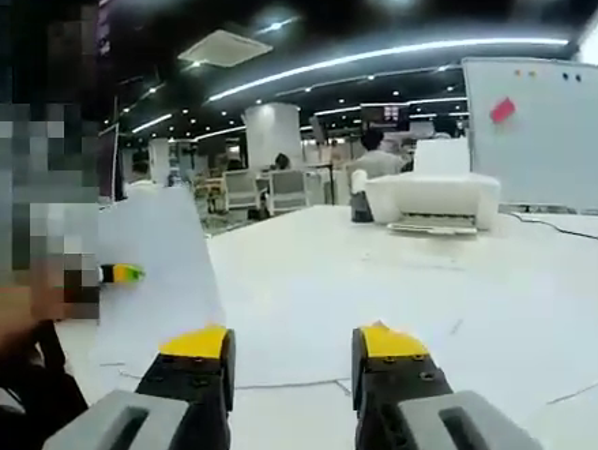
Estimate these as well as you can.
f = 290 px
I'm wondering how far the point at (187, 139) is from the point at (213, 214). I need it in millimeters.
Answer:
1669 mm
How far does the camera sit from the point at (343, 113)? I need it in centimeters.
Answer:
553.6 cm
